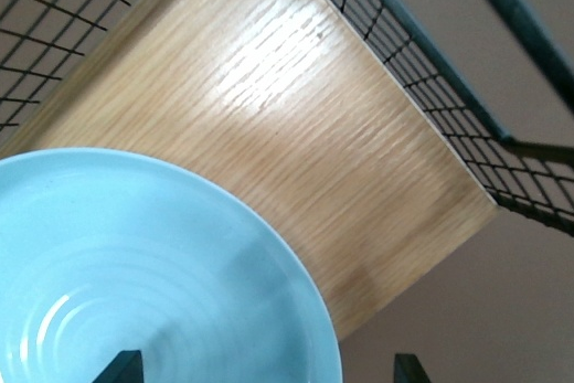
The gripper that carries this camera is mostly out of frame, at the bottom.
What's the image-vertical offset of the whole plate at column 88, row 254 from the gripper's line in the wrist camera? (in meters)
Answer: 0.041 up
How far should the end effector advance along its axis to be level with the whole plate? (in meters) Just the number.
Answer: 0.011
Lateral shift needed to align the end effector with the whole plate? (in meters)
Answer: 0.074 left
